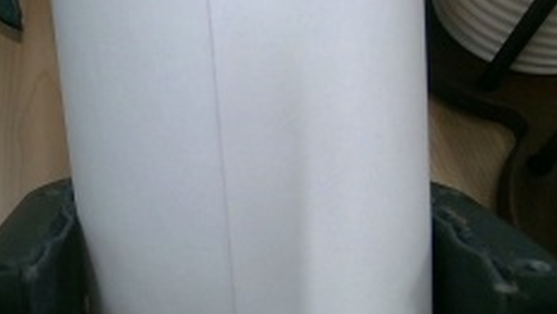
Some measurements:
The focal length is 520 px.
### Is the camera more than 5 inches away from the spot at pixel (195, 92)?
no

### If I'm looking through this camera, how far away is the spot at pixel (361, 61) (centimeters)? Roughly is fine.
That's 7 centimeters.

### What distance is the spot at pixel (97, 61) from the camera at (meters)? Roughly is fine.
That's 0.07 meters.

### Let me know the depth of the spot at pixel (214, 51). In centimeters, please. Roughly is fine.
About 7 centimeters.

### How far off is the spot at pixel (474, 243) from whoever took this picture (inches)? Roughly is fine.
3 inches or so.

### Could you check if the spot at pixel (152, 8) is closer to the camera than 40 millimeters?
no

